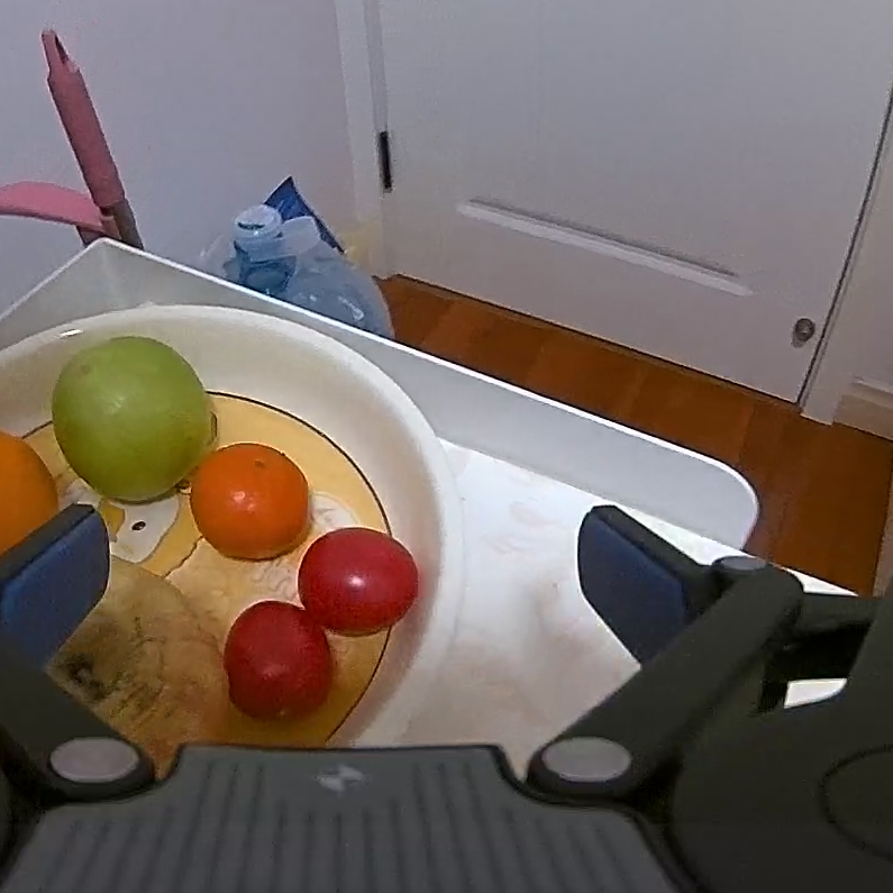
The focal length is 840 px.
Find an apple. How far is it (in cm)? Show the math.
Pixel: (130, 416)
Endpoints: (101, 340), (165, 499)
Size in pixels = √((165 - 101)² + (499 - 340)²) = 171 px
Actual size ≈ 5.6 cm
Distance from the camera = focal length · actual size / size in pixels = 840 · 5.6 / 171 = 27.5 cm
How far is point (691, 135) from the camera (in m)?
1.055
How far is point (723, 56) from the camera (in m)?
0.955
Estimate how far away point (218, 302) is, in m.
0.312
